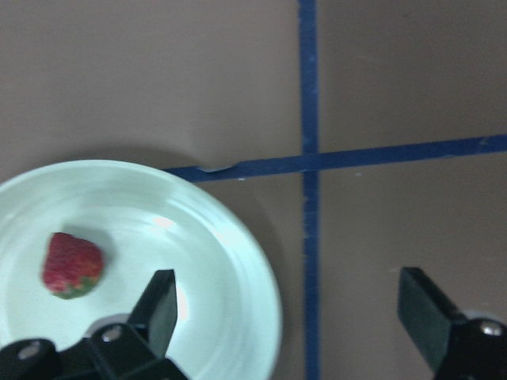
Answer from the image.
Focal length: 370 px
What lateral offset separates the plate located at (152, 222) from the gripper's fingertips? Estimate: 0.073 m to the left.
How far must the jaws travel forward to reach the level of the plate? Approx. 0.050 m.
